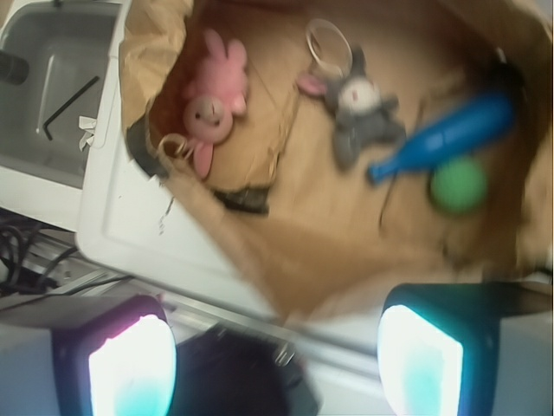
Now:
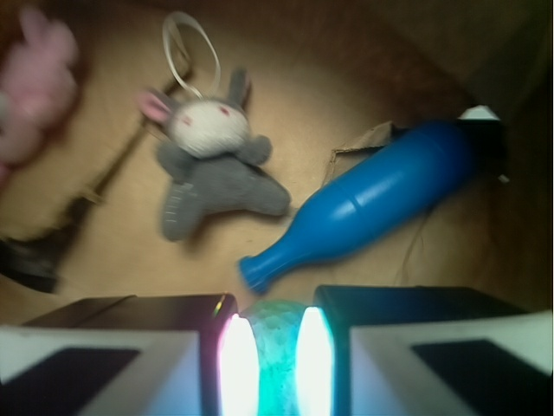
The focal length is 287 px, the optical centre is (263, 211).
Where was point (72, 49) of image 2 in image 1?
[245, 57]
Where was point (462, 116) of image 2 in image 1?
[501, 57]
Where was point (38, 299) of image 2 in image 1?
[262, 220]
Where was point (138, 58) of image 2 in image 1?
[282, 51]
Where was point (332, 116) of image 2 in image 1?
[419, 68]
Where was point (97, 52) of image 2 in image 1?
[250, 52]
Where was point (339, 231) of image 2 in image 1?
[443, 141]
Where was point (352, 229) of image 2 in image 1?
[449, 138]
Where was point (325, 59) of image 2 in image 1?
[410, 29]
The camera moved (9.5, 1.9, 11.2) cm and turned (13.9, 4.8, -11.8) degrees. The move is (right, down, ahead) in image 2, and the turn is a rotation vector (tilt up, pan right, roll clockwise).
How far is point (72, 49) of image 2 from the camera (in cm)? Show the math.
Same point in image 1: (245, 57)
Lens distortion: too large to triangulate
Estimated depth ≈ 15.3 cm
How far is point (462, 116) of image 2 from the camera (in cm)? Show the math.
Same point in image 1: (501, 57)
Lens distortion: too large to triangulate
Estimated depth ≈ 14.8 cm
